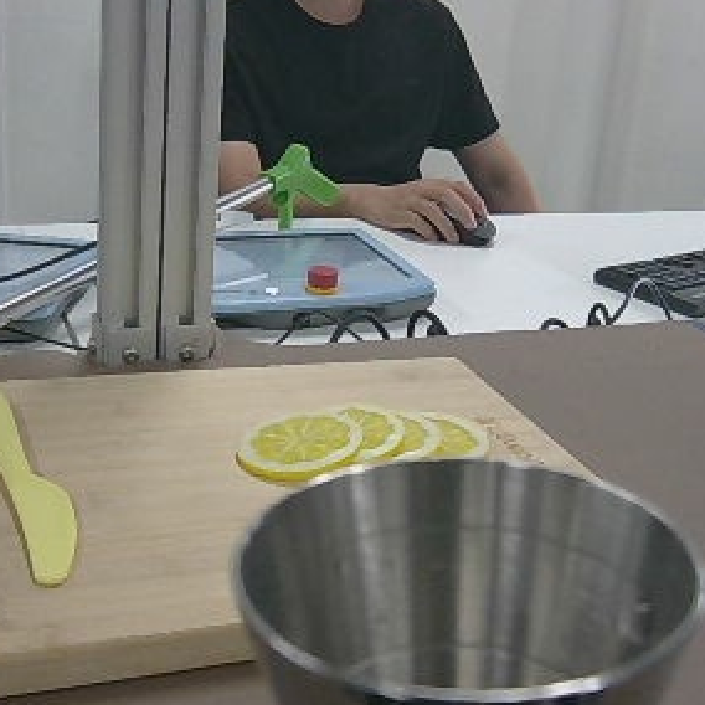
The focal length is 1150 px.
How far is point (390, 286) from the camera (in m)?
1.107
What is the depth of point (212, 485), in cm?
50.3
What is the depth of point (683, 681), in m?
0.429
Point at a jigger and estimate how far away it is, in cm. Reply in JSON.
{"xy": [472, 629], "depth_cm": 15.0}
